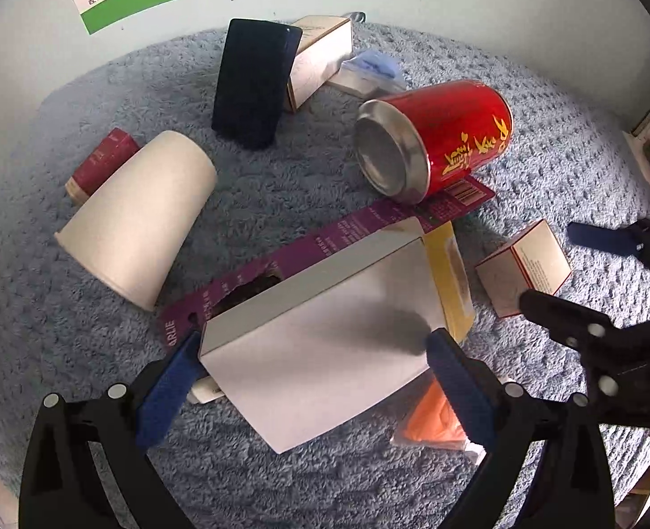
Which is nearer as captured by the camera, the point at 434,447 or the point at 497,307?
the point at 434,447

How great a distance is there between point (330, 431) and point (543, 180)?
0.27 meters

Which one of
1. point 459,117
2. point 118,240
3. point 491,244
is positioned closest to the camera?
point 118,240

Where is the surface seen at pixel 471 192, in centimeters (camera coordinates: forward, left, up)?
(16.3, -10.0, 4.8)

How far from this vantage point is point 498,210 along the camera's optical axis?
17.4 centimetres

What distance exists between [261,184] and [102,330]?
0.499 ft

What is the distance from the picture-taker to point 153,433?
2.46 inches

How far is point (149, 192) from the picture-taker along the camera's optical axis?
0.11 metres

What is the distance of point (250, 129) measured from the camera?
0.17 m

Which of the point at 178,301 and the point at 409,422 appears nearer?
the point at 409,422

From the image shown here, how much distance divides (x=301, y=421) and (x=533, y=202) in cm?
23.4

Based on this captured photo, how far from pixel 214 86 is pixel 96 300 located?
0.721 ft

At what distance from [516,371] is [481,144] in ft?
0.48

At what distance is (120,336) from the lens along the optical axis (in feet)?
0.46

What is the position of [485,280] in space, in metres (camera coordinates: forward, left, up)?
(0.153, -0.102, -0.010)

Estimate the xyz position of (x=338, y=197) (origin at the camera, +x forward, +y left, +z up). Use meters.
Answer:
(0.173, -0.009, 0.043)

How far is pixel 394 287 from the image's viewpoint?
0.10m

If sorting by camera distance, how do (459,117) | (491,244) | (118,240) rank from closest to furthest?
(118,240)
(459,117)
(491,244)

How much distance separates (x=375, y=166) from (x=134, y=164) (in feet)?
0.45

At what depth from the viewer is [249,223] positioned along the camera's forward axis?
166 mm

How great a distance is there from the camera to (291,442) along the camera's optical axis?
106mm

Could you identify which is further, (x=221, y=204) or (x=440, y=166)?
(x=221, y=204)

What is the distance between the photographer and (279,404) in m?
0.10
